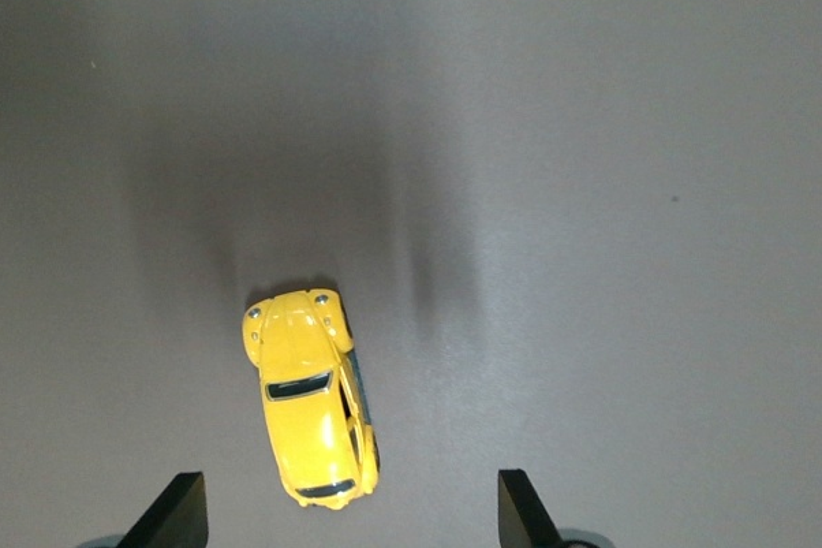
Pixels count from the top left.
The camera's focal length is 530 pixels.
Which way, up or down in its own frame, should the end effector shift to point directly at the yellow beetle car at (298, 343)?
up
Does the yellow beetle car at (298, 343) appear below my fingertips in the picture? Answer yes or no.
no
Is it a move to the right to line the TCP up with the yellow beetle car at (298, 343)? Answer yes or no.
no
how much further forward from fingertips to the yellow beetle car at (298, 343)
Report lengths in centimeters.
approx. 6.0 cm
